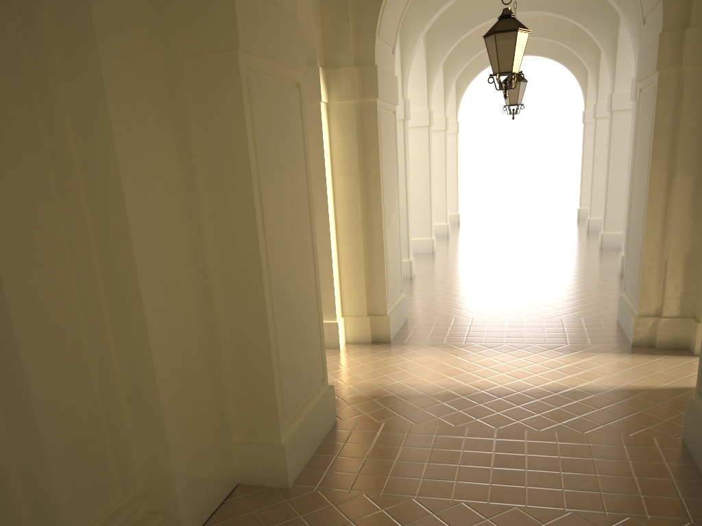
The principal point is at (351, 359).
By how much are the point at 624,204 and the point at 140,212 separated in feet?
50.2

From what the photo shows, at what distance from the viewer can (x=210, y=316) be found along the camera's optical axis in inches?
195

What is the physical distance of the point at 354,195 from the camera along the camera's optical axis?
8858 mm

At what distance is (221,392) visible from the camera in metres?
5.17

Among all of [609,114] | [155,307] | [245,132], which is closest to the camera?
[155,307]

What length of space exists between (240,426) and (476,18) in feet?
48.2

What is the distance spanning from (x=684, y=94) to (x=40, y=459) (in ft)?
26.5

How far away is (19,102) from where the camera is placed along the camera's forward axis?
346 centimetres

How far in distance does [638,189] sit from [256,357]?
6.50 metres

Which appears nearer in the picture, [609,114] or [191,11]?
[191,11]

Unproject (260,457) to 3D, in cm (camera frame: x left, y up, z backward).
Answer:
(81, -89, -537)

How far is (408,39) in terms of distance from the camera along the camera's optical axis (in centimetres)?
1284

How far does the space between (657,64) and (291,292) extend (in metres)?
5.64

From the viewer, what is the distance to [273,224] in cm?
503

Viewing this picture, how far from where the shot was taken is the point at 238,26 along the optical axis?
168 inches

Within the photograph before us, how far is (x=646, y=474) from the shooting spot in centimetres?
523

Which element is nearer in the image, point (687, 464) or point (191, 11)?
point (191, 11)

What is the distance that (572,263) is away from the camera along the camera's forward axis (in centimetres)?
1491

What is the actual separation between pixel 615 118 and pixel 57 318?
15854 mm

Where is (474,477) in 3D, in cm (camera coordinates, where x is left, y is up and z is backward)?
(-111, -106, -536)

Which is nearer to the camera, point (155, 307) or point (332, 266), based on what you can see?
point (155, 307)

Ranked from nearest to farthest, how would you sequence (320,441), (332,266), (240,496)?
(240,496) < (320,441) < (332,266)

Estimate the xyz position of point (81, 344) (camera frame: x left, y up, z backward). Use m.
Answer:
(1.79, 0.09, -3.99)
